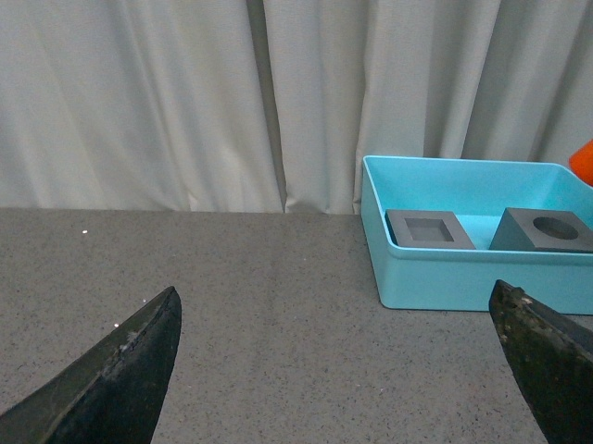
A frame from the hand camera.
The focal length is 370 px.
(1) My fingers vs the box at column 417, row 277: how far apart, left to right?
Solution: right by 12.7 cm
(2) Tell me how much farther the gripper must advance to line up with the box at column 417, row 277.
Solution: approx. 25.2 cm
